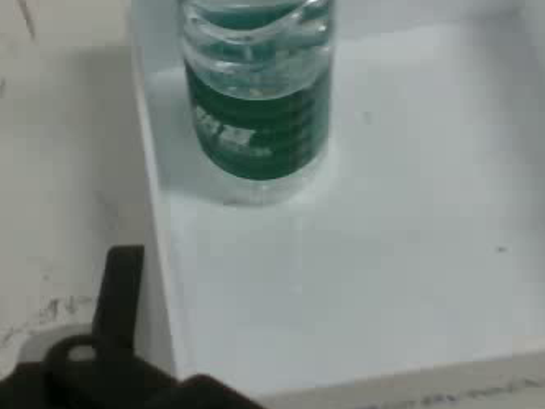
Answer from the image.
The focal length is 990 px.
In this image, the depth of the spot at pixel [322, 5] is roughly 0.349 m.
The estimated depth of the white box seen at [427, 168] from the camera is 0.461 m.
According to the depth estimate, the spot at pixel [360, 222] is 0.448 m from the camera.
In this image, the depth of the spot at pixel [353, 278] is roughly 0.435 m.
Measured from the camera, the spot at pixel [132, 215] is 0.453 m away.
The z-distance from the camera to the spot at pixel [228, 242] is 0.444 m.
